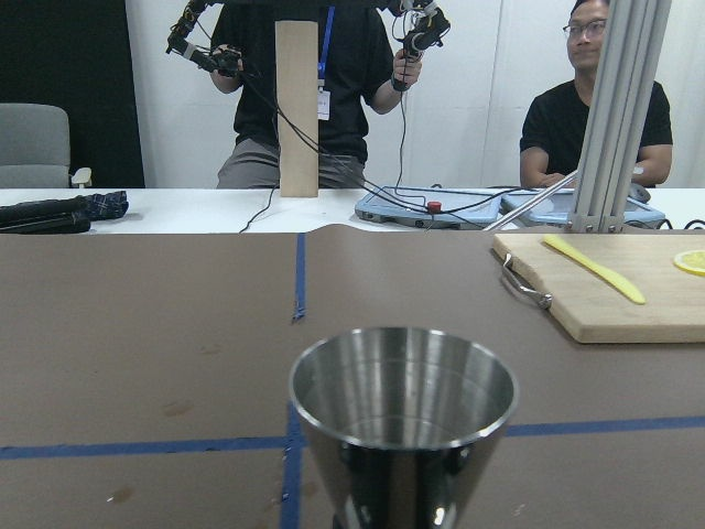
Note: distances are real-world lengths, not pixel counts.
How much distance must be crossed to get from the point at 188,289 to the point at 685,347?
448 millimetres

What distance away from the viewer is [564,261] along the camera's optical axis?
0.55 meters

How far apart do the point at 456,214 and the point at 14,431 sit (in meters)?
0.85

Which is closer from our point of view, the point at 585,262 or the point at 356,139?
the point at 585,262

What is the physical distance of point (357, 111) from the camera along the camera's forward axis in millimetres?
1608

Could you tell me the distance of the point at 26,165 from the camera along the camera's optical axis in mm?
2075

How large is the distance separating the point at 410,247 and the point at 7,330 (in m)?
0.42

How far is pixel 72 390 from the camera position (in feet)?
1.15

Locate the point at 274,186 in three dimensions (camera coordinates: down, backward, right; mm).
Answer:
(-222, -1413, -216)

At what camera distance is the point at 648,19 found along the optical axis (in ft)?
1.90

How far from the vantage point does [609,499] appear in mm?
272

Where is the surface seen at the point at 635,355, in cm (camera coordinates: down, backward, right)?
(7.1, -40.9, 22.5)

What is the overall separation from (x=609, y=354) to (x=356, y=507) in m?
0.31

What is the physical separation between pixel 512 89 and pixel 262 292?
2.33 meters

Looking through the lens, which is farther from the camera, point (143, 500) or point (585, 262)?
point (585, 262)

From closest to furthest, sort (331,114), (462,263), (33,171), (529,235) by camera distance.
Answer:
(462,263), (529,235), (331,114), (33,171)

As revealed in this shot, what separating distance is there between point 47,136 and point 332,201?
151.5 centimetres

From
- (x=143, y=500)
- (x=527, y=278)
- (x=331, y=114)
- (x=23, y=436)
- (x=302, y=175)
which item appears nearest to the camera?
(x=143, y=500)

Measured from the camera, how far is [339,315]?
46.2 cm

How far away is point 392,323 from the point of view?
1.480 ft

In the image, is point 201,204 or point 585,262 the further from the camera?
point 201,204

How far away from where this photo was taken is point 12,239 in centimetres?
63.7

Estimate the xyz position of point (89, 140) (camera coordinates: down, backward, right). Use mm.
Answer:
(-543, -2192, -1129)
